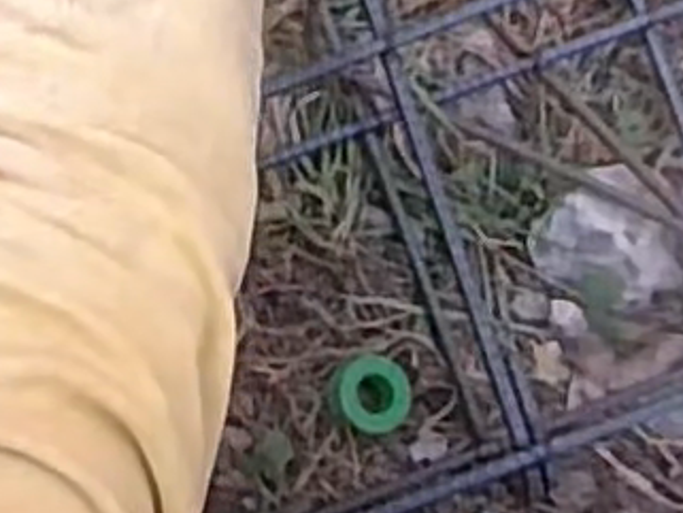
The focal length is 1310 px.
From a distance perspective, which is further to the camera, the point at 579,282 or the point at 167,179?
the point at 579,282

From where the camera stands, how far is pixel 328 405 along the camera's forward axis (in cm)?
77.6

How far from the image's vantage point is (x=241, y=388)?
0.78 metres

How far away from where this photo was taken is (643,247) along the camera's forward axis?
30.96 inches

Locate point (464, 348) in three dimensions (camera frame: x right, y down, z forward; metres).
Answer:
(0.072, 0.054, 0.787)

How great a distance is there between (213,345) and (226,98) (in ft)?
0.19

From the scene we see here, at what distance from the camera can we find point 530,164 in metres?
0.80

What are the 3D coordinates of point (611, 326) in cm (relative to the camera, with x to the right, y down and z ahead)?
(15.7, 4.2, 78.9)

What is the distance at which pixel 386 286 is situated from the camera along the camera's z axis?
0.79 m

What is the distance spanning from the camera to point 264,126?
2.649ft

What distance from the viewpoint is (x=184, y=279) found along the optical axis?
0.914 feet

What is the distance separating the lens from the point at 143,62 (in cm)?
28.9

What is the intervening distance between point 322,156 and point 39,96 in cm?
52.4

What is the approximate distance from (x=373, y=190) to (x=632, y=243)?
15.2 centimetres

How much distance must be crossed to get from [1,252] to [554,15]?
25.12 inches

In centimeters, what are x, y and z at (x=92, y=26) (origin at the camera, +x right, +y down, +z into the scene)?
(-5.4, -5.0, 28.3)

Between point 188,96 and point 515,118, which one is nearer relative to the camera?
point 188,96

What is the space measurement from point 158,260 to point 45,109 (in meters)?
0.04

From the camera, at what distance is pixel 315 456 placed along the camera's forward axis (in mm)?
764

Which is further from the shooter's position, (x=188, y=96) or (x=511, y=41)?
(x=511, y=41)

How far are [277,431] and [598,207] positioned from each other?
22.6cm
